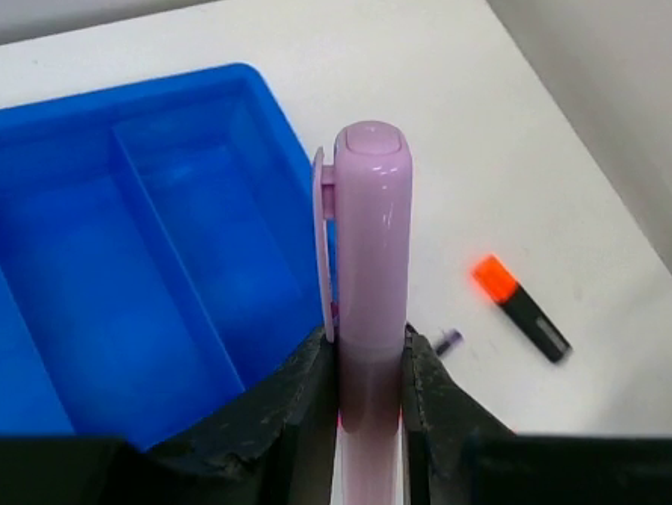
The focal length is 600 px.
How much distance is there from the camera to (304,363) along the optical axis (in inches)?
4.55

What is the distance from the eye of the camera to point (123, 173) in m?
0.383

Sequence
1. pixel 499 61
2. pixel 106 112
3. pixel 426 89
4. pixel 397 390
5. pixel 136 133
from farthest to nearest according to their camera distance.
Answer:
1. pixel 499 61
2. pixel 426 89
3. pixel 136 133
4. pixel 106 112
5. pixel 397 390

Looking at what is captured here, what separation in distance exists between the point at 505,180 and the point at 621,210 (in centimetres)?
13.8

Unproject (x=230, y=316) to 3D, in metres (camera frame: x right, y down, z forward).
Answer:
(-0.069, 0.043, 0.402)

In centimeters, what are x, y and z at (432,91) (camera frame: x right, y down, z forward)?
(8.9, -14.7, 54.5)

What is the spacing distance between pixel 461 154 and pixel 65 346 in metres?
0.348

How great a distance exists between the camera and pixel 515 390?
454mm

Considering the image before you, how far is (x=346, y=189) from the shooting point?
10.3 centimetres

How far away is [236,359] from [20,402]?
122 millimetres

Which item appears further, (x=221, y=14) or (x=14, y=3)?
(x=221, y=14)

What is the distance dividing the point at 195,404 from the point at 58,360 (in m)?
0.082

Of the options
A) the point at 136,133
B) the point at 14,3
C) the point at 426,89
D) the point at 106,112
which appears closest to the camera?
the point at 106,112

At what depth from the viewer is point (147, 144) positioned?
1.303 feet

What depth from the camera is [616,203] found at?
1.877 ft

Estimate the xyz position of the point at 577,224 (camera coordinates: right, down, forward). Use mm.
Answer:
(229, -27, 544)

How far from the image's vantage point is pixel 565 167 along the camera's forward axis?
0.567 m

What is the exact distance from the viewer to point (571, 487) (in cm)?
3.1

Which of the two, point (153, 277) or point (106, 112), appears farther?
point (153, 277)

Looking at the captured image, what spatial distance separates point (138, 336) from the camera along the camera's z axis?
1.243 ft

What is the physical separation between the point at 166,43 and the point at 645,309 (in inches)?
18.66

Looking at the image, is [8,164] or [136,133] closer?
[8,164]

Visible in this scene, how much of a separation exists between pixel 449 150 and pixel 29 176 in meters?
0.324
